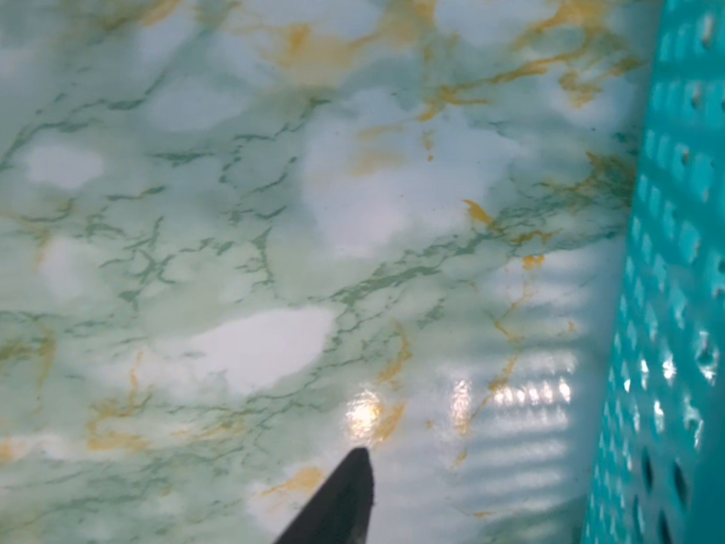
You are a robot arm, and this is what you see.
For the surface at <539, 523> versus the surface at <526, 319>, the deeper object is the surface at <539, 523>.
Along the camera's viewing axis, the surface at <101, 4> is 120 millimeters out.
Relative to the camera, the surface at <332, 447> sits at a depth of 158 millimeters.
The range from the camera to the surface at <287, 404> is 154 millimeters.
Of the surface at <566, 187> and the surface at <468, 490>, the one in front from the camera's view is the surface at <566, 187>.
